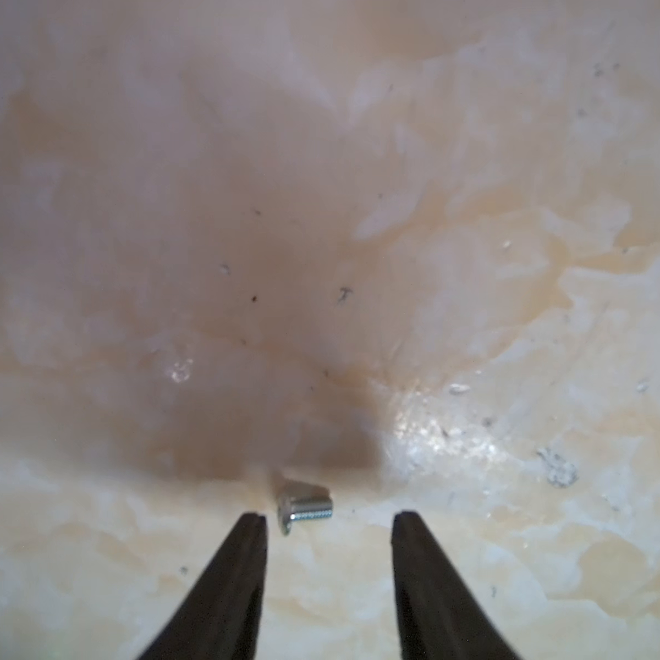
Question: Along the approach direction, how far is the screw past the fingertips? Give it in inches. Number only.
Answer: 0.6

